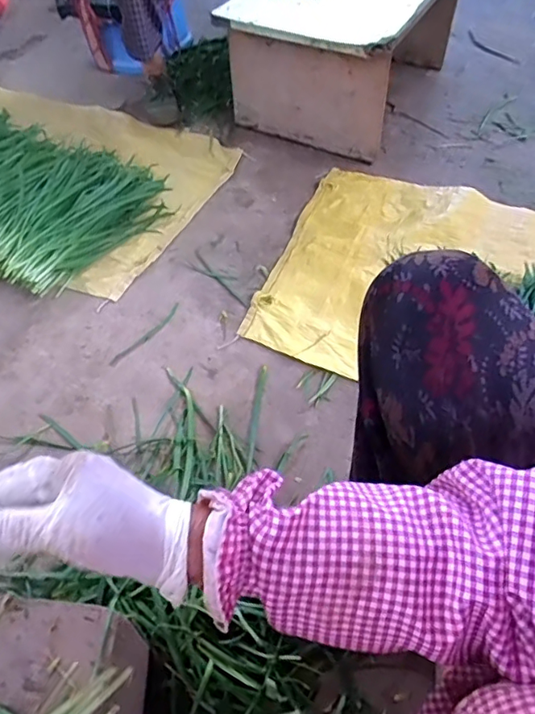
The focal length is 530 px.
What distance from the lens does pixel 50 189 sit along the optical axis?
3.468 feet

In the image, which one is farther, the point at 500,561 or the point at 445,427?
the point at 445,427

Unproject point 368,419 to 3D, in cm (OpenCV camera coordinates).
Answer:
(8.6, 5.3, 45.6)

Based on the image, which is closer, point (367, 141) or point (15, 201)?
point (15, 201)

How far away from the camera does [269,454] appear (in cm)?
80.3

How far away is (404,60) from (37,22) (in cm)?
119.3

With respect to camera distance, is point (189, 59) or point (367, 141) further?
point (189, 59)

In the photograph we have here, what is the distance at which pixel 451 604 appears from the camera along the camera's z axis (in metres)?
0.309

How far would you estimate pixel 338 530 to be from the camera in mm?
310

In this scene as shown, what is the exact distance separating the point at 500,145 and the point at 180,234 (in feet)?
2.891

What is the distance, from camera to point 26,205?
1023mm

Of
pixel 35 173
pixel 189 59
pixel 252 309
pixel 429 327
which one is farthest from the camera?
pixel 189 59

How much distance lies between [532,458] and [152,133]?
120.3 centimetres

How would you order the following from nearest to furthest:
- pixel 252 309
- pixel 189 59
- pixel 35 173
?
pixel 252 309 → pixel 35 173 → pixel 189 59

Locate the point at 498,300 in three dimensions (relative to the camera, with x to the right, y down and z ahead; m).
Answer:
(0.170, -0.042, 0.397)

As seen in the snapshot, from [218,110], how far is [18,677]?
1.284 m

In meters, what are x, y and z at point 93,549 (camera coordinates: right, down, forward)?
(-0.091, 0.100, 0.277)

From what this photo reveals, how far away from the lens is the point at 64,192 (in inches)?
41.63

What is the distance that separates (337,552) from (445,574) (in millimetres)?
65

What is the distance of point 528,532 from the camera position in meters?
0.296

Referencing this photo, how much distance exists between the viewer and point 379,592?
0.306m

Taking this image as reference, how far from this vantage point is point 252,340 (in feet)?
3.055

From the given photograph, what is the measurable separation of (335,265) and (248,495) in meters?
0.773
